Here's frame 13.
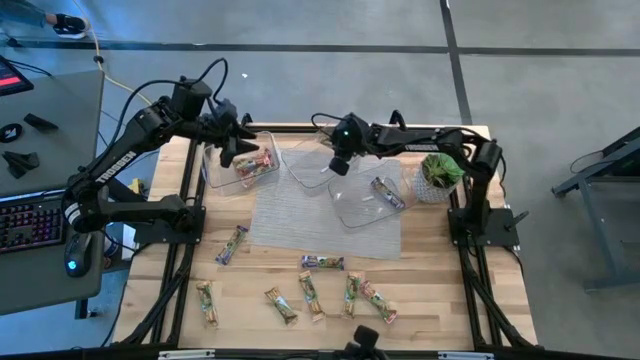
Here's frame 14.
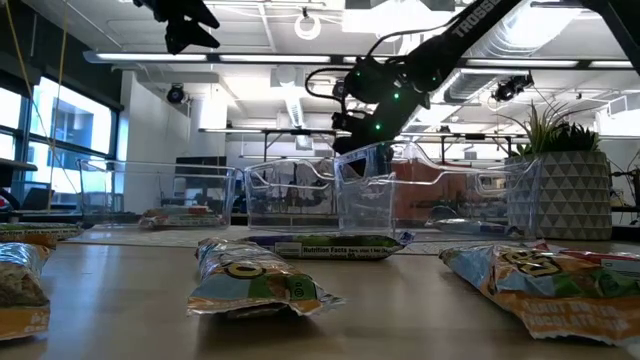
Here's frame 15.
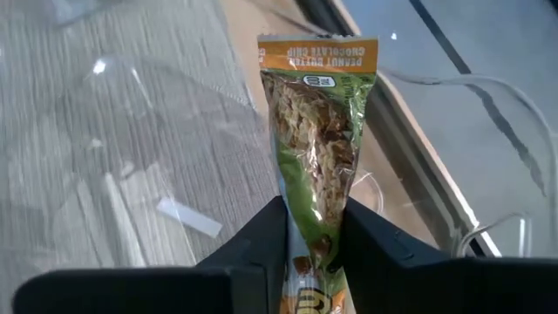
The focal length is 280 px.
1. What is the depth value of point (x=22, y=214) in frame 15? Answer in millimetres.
approx. 157 millimeters
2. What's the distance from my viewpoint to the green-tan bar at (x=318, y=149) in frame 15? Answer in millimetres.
approx. 89 millimeters
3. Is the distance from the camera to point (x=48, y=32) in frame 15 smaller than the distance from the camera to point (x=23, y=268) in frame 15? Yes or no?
no
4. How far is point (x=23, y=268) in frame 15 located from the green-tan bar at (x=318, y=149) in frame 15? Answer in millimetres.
approx. 171 millimeters
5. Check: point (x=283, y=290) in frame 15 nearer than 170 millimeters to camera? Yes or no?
yes
